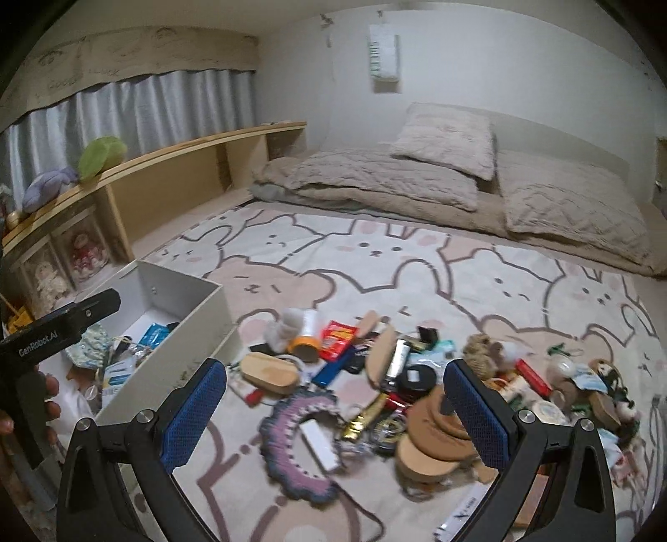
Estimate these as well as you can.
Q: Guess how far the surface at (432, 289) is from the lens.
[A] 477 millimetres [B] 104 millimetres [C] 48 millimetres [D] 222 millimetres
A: A
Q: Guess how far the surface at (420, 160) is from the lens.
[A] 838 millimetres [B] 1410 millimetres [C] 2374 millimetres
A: A
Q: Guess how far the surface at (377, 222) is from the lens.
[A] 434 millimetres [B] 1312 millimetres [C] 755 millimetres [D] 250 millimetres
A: C
